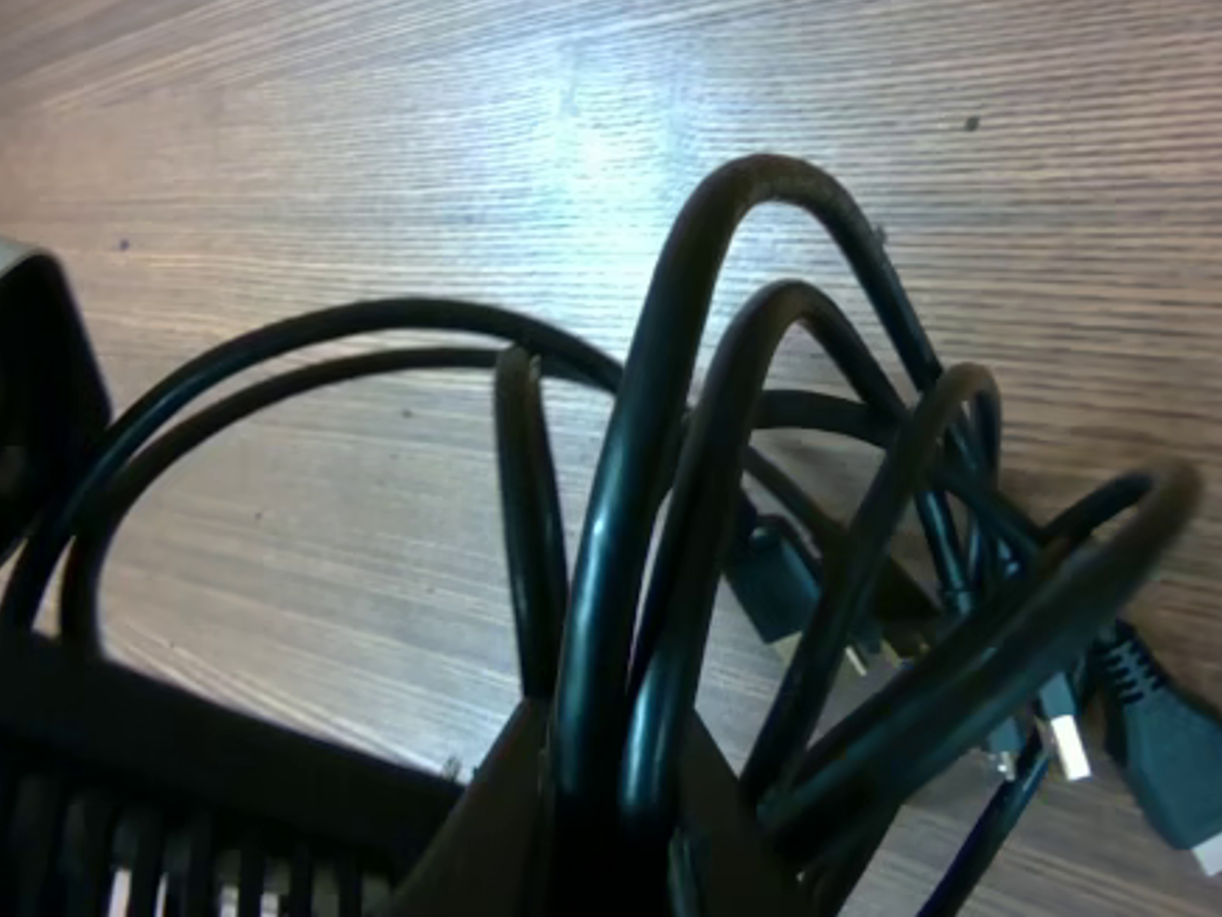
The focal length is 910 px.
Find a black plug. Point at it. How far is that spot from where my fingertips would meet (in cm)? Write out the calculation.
Where the fingertips would meet: at (611, 744), depth: about 9.5 cm
Black plug: at (1172, 744), depth: about 16.7 cm
Ahead = object depth - fingertip depth = 16.7 - 9.5 = 7.2 cm
Right of the fingertips: about 10.4 cm
Down from the fingertips: about 2.7 cm
Distance = sqrt(ahead^2 + right^2 + down^2) = sqrt(7.2^2 + 10.4^2 + 2.7^2) = 12.9 cm
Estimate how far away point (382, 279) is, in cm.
29.4
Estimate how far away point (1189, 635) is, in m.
0.18
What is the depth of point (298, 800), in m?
0.10
